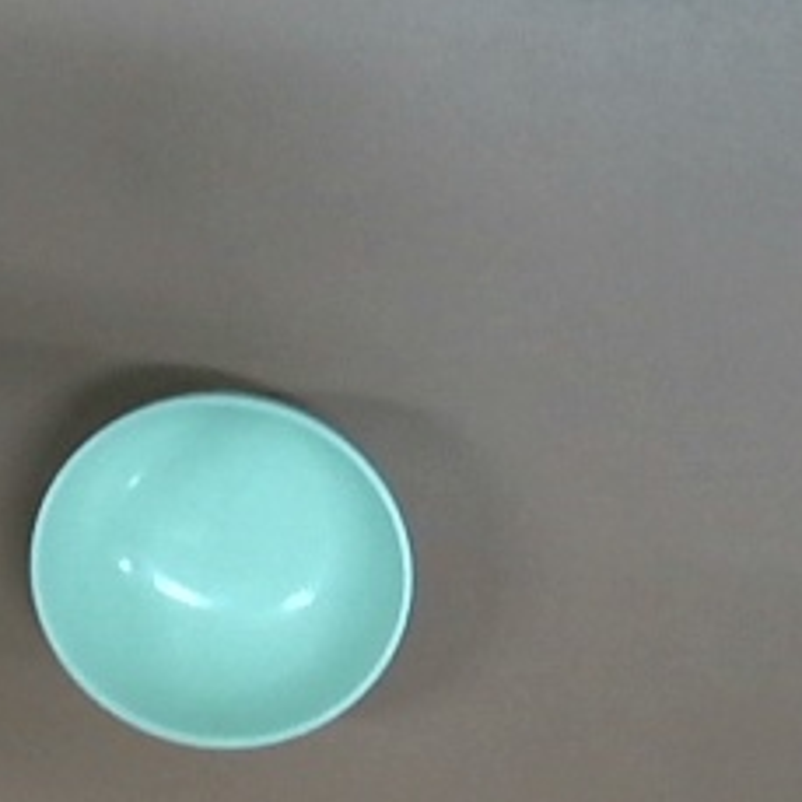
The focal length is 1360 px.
Suppose the green bowl at pixel (225, 569) gets nudged to the left in the picture; would it end up more centred? -> No
Does dragging the green bowl at pixel (225, 569) rightward take it away from the middle of the image? -> No
